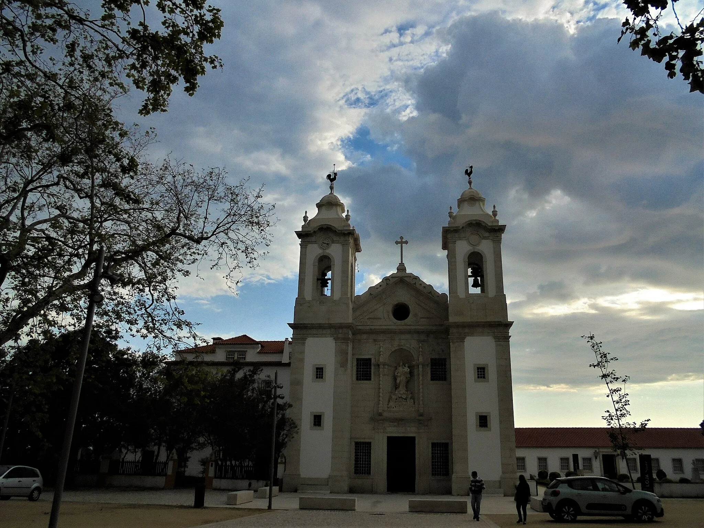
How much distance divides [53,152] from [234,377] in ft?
67.5

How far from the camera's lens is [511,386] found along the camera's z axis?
28484 mm

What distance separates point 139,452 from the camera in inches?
1458

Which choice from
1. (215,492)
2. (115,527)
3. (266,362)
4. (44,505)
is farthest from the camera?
(266,362)

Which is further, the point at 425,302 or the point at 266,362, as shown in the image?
the point at 266,362

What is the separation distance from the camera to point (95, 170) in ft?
42.9

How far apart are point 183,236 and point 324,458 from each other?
17103 mm

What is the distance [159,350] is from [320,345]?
54.3ft

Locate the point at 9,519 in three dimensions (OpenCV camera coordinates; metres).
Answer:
(-8.67, 6.47, 14.74)

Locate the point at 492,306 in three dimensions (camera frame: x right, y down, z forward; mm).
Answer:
(7277, 2177, 30141)

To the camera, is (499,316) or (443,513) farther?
(499,316)

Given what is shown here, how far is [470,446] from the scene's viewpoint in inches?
1095

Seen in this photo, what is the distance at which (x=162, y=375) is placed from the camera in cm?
1488

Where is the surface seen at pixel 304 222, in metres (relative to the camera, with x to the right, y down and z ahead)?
(-2.74, -2.38, 33.75)

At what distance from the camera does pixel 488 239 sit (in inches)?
1252

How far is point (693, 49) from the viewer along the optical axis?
661 cm

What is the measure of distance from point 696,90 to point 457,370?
77.3 feet

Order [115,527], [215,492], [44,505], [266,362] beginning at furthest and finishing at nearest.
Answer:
[266,362] > [215,492] > [44,505] > [115,527]

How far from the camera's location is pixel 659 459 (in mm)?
53125

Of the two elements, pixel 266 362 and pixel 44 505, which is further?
pixel 266 362

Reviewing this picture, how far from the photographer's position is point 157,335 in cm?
1465

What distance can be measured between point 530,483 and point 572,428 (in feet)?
109

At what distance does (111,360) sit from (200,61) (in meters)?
19.5
